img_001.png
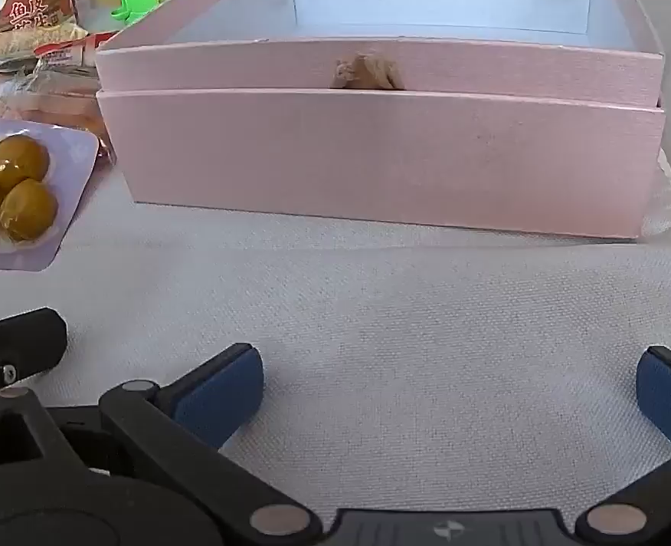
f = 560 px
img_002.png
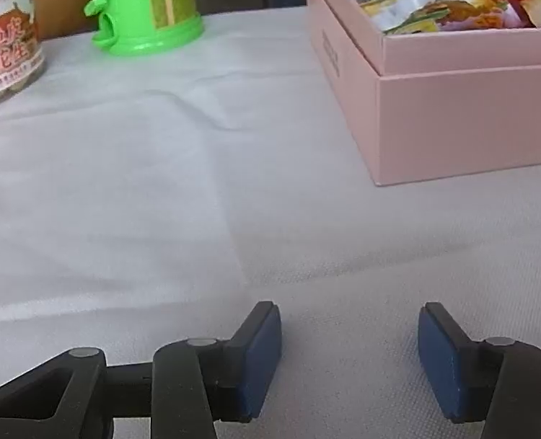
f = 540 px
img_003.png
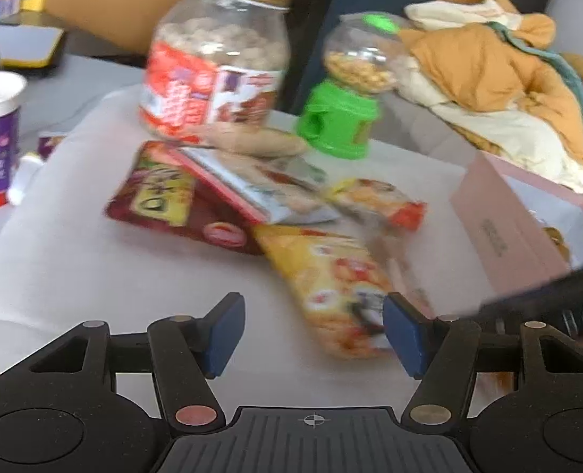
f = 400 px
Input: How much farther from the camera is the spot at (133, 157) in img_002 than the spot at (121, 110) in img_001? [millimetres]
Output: 65
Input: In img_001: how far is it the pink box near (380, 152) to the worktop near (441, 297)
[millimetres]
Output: 50
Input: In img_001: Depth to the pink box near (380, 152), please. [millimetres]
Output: 178
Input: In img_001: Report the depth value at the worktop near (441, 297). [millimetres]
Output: 171
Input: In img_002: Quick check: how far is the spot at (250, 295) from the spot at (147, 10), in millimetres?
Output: 272
